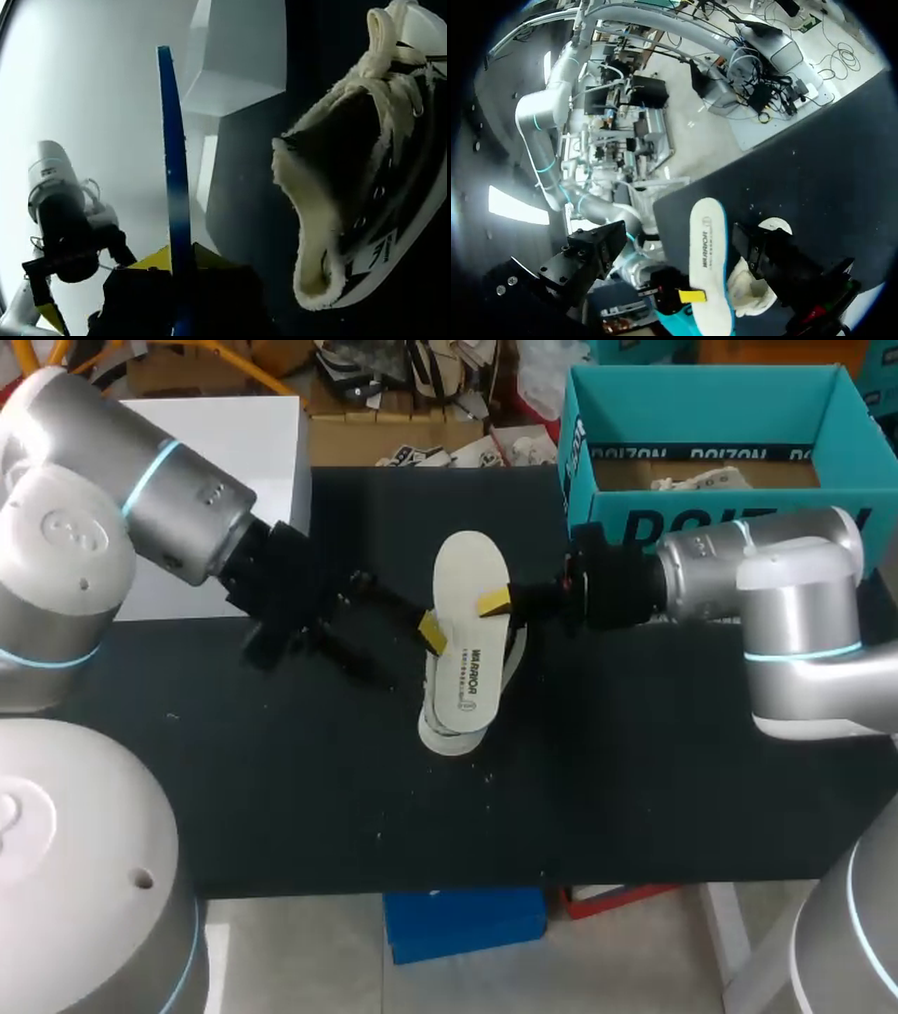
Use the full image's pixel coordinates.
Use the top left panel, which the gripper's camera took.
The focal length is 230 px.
### Say how far the shoe seen at x=378, y=155 is from the insole seen at x=172, y=178.
[A] 0.02 m [B] 0.05 m [C] 0.21 m [D] 0.10 m
[D] 0.10 m

### Say how far the spot at x=80, y=127 is from the spot at x=7, y=231.
[A] 1.88 m [B] 1.21 m
[B] 1.21 m

### Say how far the spot at x=122, y=22 is from the spot at x=106, y=1.
[A] 0.51 m [B] 0.26 m [C] 0.14 m [D] 0.07 m
[B] 0.26 m

### Say how far the spot at x=43, y=112 is from the spot at x=75, y=29.
[A] 0.69 m [B] 0.34 m
[A] 0.69 m

### Of the spot at x=130, y=30 and the shoe seen at x=378, y=155, which one is farther from the camera?
[A] the shoe seen at x=378, y=155 [B] the spot at x=130, y=30
[B] the spot at x=130, y=30

